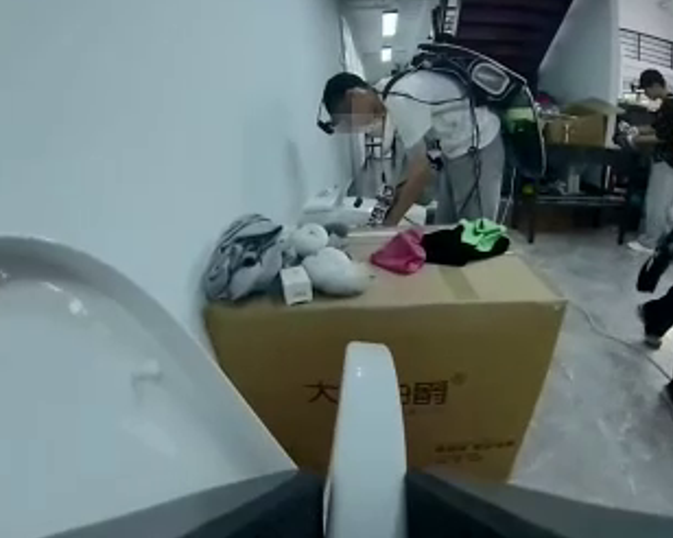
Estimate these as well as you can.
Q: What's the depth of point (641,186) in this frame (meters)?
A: 2.83 m
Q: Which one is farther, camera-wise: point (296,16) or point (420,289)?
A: point (296,16)
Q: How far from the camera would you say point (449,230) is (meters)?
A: 1.06 m
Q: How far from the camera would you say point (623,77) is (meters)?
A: 2.98 m
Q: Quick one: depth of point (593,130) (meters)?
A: 2.75 m
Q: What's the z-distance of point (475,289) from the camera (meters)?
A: 0.71 m
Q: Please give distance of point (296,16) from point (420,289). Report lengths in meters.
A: 1.84 m
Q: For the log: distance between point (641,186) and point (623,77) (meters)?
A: 1.47 m
